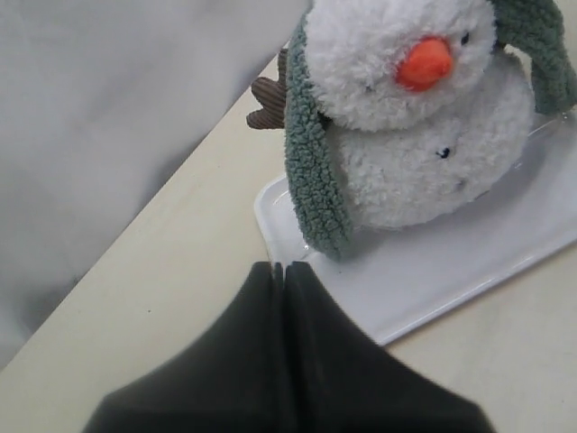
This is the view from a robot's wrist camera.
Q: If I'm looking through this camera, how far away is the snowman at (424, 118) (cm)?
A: Approx. 28.4 cm
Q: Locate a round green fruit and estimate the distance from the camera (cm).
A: No round green fruit in view, so I can't say.
